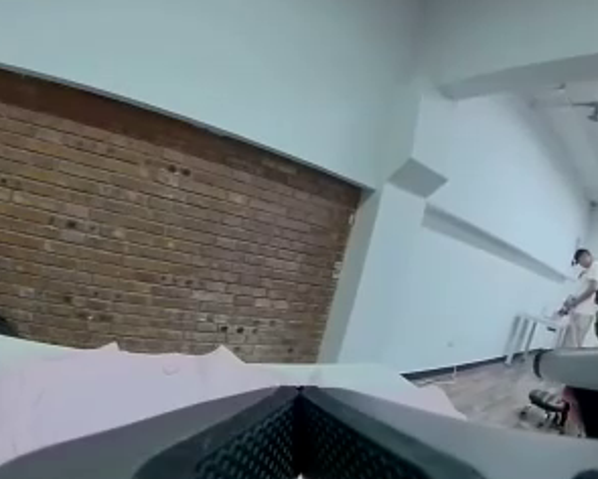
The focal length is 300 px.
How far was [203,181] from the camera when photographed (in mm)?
1444

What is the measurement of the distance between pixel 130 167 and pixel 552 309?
6402 millimetres

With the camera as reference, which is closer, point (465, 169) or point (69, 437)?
point (69, 437)

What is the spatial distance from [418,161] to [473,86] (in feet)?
1.88

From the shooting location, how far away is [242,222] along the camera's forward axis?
1.57 meters

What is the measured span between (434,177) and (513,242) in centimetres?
191.4

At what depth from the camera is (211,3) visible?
1184 mm

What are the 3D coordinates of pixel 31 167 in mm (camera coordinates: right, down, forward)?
(-1147, -311, 1043)

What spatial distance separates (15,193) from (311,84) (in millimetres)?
1504

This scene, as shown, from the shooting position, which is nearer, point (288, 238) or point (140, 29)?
point (140, 29)

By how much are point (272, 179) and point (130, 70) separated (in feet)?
2.84

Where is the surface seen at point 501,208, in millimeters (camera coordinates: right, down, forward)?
(1992, -310, 2691)

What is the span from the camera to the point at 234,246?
1574 millimetres

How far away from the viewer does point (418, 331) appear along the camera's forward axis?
2492 millimetres

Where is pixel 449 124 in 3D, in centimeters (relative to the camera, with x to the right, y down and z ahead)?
(94.9, -72.5, 176.2)

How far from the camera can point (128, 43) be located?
1.06 meters

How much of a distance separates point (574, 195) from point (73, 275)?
6.25 meters

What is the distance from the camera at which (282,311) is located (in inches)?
70.29

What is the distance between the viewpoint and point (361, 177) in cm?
176.4

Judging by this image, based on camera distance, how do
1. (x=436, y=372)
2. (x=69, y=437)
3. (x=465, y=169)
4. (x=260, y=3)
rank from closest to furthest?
(x=69, y=437) → (x=260, y=3) → (x=465, y=169) → (x=436, y=372)

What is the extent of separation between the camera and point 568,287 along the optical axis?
474.9 cm

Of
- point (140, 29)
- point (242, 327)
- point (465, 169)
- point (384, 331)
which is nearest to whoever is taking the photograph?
point (140, 29)
